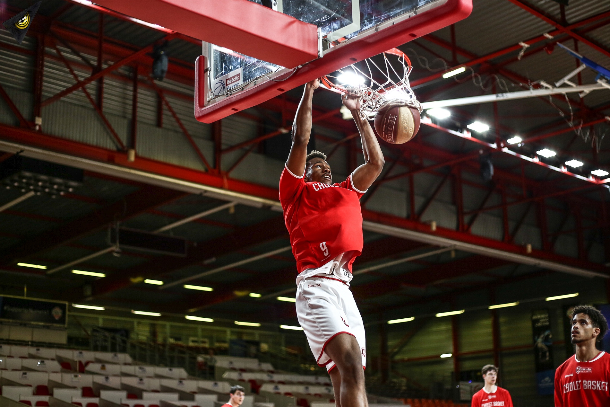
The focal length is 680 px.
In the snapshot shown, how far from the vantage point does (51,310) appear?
2677cm

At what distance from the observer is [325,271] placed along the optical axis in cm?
465

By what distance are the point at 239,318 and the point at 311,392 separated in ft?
33.3

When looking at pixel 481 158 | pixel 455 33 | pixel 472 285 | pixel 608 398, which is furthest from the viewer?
pixel 472 285

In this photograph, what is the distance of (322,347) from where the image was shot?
4.36 meters

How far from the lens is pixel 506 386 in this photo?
2933 cm

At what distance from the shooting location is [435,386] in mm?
30074

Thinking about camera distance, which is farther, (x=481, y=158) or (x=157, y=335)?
(x=157, y=335)

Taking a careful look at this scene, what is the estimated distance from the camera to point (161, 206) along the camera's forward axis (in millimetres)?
18557

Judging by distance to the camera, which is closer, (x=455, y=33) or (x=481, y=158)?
(x=455, y=33)

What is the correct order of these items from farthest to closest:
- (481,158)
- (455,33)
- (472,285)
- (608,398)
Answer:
(472,285), (481,158), (455,33), (608,398)

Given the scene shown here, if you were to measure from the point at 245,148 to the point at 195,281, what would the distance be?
12325mm

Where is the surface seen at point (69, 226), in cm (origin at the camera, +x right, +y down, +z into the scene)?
(-739, 72, 2137)

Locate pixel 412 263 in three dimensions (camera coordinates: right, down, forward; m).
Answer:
(4.52, 2.53, 28.30)

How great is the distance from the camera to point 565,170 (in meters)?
18.3

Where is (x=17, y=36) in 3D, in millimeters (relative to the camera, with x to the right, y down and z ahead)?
(-4308, -2502, 10191)

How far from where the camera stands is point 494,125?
20325 mm

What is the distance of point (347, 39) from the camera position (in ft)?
15.8

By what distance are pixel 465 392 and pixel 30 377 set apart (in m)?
17.8

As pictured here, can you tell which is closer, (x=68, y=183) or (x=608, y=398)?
(x=608, y=398)

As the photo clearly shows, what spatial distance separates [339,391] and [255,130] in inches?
571

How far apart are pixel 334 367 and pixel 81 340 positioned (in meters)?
26.4

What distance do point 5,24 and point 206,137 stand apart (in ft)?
24.2
